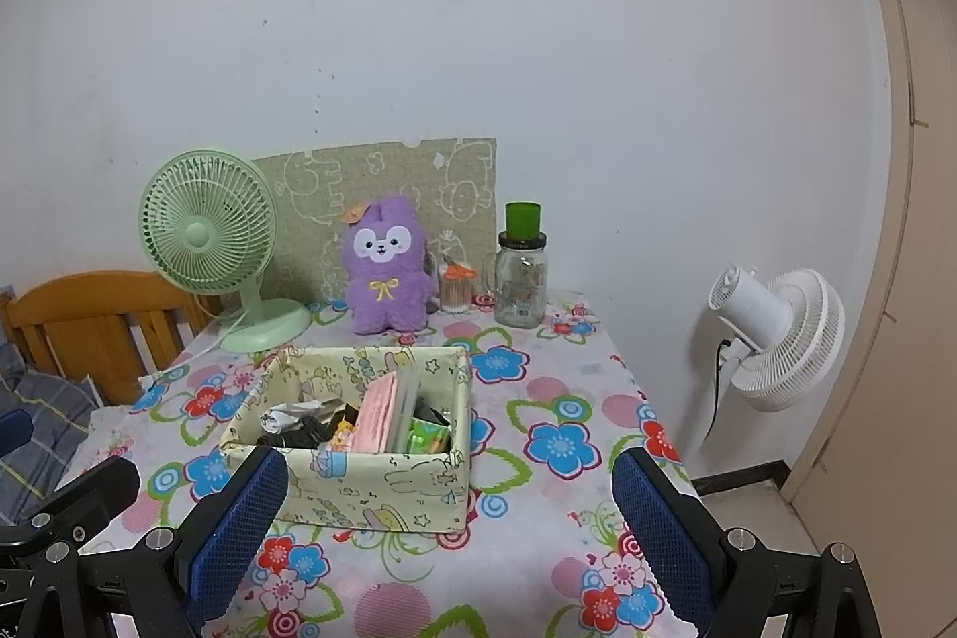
[request] Which horizontal direction in the frame leads the purple plush rabbit to the white fan?
[reply] Right
[request] In comparison with the storage box near (368,491), is the white fan positioned left or right in the photo?
[reply] Right
[request] Is the purple plush rabbit too wide for the jaws at an opening of 7 centimetres?
[reply] Yes
